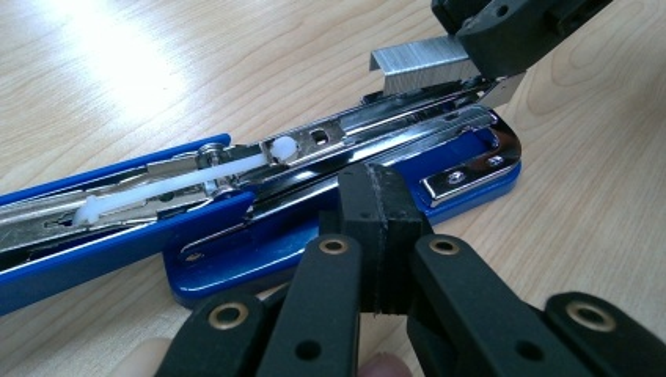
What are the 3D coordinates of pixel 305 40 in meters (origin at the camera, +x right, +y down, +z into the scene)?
(-0.015, -0.082, 0.186)

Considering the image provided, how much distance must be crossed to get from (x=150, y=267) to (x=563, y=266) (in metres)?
0.141

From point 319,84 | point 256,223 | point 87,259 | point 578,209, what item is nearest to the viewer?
point 87,259

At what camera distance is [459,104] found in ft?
0.409

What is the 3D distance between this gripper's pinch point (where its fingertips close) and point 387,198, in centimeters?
4.0

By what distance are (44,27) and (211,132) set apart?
12.8 centimetres

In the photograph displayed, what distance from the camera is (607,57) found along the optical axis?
188 mm

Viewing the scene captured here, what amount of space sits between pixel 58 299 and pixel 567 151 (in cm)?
20.0

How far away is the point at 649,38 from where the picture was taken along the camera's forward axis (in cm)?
19.8

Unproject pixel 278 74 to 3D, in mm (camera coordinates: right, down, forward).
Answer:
(-27, -57, 169)

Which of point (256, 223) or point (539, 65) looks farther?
point (539, 65)

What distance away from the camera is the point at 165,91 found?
0.522ft

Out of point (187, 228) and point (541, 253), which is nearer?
point (187, 228)

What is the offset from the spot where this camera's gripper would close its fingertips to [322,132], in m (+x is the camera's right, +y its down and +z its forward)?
(-0.013, -0.019, -0.006)

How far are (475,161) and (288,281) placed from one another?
7.8cm

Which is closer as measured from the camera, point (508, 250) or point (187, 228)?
point (187, 228)

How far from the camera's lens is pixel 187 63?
0.172 m

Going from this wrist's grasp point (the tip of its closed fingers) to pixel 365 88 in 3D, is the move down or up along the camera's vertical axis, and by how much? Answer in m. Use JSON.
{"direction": "up", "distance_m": 0.051}

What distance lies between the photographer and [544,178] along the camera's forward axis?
0.140 metres

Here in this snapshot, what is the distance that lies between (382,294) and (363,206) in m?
0.018

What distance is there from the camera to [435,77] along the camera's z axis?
0.103 meters

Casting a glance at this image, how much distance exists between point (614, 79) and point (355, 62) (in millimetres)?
136

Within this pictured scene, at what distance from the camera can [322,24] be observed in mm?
196

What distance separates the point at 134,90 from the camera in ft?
0.523

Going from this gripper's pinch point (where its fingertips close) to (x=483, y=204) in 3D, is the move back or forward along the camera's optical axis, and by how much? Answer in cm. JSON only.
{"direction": "forward", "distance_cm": 1.9}

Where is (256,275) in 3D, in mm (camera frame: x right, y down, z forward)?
(-23, 26, 102)

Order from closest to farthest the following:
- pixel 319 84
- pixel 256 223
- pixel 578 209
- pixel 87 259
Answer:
pixel 87 259 → pixel 256 223 → pixel 578 209 → pixel 319 84
